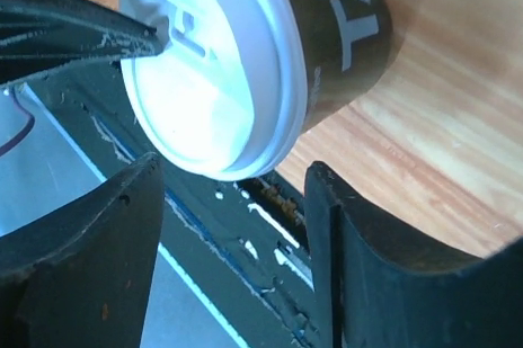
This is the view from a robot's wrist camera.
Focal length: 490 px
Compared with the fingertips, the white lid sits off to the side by 0.6 cm left.
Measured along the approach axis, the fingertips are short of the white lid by 2.5 cm.
